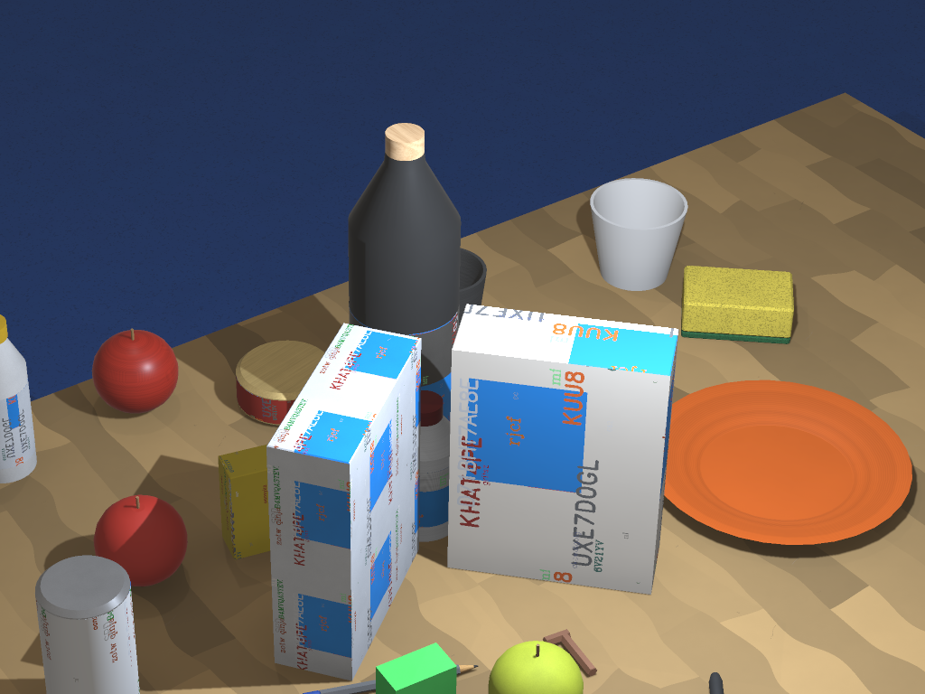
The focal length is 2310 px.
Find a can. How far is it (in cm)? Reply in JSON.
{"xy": [274, 378], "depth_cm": 195.9}
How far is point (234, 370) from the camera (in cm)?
202.6
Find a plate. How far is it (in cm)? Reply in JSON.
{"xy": [783, 463], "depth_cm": 192.7}
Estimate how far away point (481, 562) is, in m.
1.807
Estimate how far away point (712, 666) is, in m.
1.731
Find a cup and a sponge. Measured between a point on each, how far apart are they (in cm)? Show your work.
Cup: pixel (637, 230), depth ≈ 208.6 cm
Sponge: pixel (737, 304), depth ≈ 205.7 cm
Gap across the image ≈ 11.0 cm
Depth gap = 208.6 - 205.7 = 2.9 cm
Straight-line distance = √(gap across the image² + depth gap²) = √(11.0² + 2.9²) = 11.4 cm
